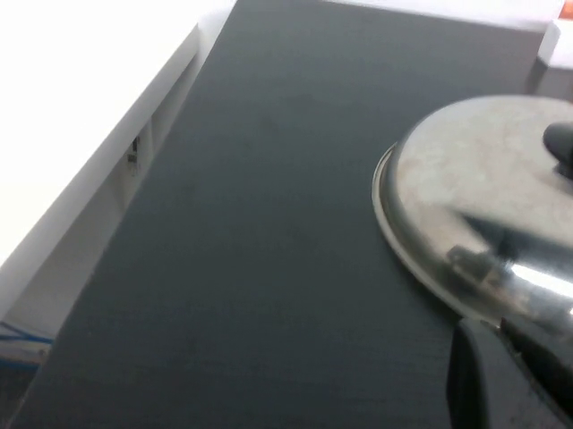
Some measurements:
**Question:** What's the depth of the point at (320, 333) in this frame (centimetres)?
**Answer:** ~23.2 centimeters

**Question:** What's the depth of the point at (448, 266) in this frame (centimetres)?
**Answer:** ~25.7 centimeters

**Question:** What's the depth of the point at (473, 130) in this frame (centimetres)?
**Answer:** ~32.5 centimeters

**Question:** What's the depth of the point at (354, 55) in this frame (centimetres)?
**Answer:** ~47.5 centimeters

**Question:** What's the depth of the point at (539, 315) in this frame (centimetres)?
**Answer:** ~24.2 centimeters

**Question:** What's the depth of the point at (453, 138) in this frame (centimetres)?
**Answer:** ~32.1 centimeters

